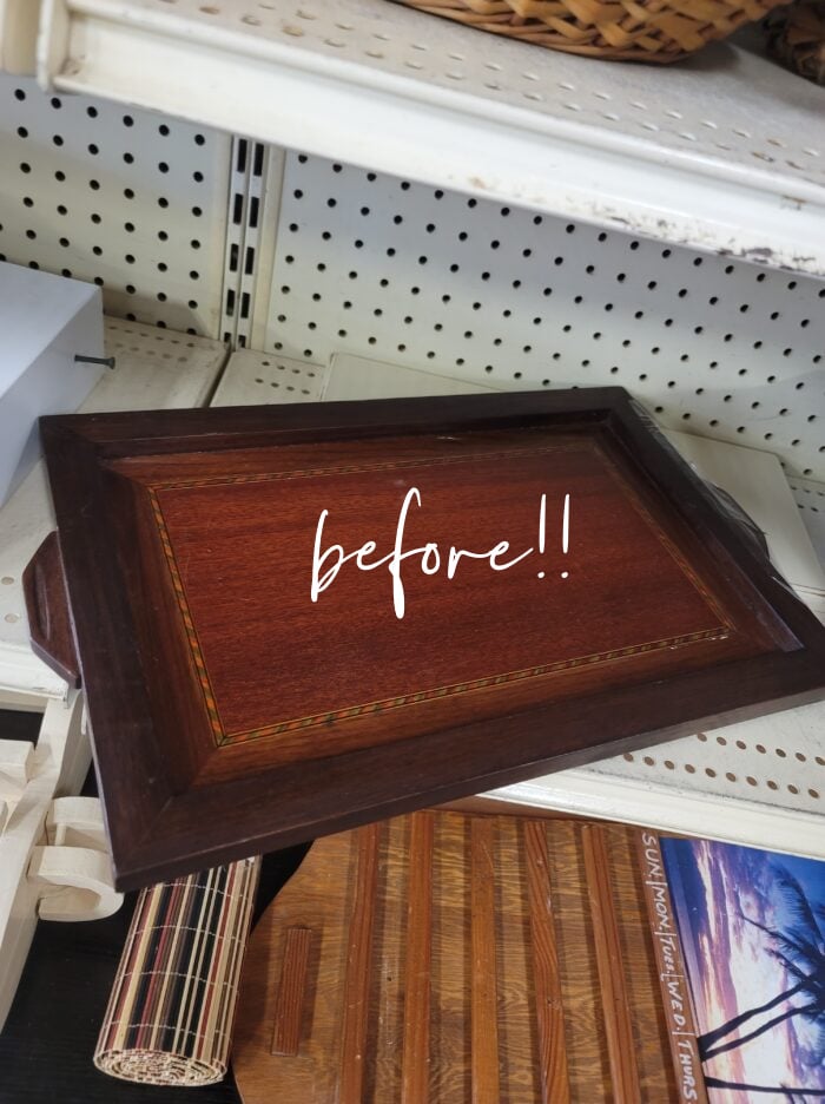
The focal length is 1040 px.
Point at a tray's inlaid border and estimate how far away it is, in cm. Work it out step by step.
Location: (436, 690)
Edge pixels: (182, 610), (705, 586)
Size in the image = √((705 − 182)² + (610 − 586)²) = 524 px
Real size ≈ 32.8 cm
Depth = focal length × real size / size in the image = 1040 × 32.8 / 524 = 65.1 cm
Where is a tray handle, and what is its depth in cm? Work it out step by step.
Location: (51, 611)
Edge pixels: (46, 537), (70, 685)
Size in the image = √((70 − 46)² + (685 − 537)²) = 150 px
Real size ≈ 9.5 cm
Depth = focal length × real size / size in the image = 1040 × 9.5 / 150 = 65.9 cm
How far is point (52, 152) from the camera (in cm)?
86.0
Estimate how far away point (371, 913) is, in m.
0.985
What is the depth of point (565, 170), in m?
0.513
